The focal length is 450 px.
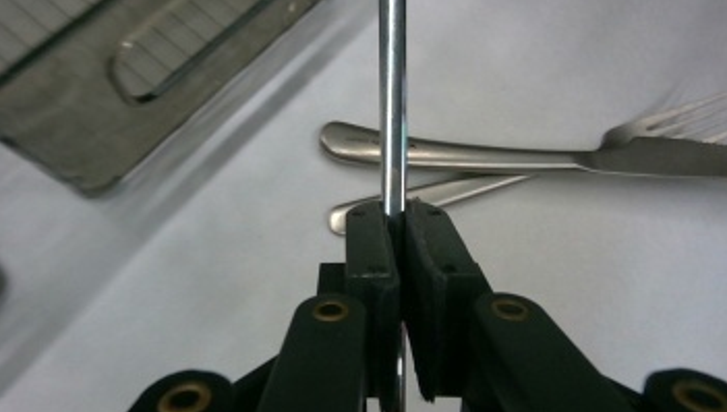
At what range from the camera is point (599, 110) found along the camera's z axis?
0.217 metres

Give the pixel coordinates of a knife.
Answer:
(682, 162)

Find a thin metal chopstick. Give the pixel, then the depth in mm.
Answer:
(392, 83), 91 mm

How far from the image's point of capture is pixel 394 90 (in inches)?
3.59

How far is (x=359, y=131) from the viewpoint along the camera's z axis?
0.624ft

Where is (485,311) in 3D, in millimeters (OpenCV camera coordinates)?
(18, 16, 67)

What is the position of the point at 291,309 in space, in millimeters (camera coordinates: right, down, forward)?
(-28, 39, 170)

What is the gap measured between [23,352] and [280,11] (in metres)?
0.158

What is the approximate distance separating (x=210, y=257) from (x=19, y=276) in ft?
0.218

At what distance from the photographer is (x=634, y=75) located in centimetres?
22.7

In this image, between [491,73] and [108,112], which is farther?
[491,73]

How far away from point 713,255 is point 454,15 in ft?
0.534

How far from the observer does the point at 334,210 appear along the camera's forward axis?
0.599 ft

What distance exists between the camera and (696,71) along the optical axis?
0.234 m

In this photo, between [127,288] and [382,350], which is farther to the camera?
[127,288]

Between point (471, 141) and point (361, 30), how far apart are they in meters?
0.073

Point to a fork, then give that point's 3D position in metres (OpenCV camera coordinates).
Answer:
(690, 119), at (0.158, -0.042, 0.219)

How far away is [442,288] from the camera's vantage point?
0.074 meters

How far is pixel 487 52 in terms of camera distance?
21.8 centimetres
